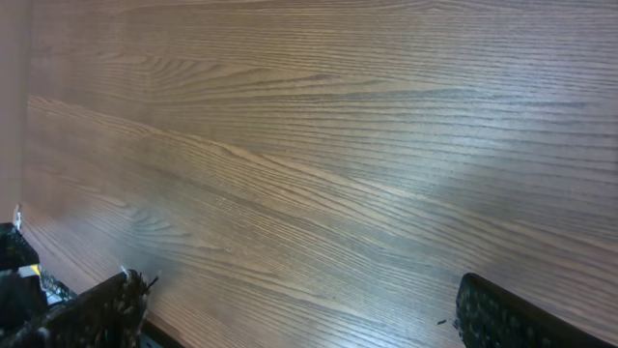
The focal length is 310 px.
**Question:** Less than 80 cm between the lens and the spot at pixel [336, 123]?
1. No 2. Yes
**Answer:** 2.

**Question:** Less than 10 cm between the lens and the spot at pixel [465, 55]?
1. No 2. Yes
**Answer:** 1.

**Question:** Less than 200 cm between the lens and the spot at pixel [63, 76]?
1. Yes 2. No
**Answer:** 1.

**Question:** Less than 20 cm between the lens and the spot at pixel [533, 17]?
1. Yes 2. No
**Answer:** 2.

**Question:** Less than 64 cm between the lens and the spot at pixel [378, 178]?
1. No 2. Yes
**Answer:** 2.

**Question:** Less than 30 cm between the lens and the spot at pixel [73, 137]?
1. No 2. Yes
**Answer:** 1.

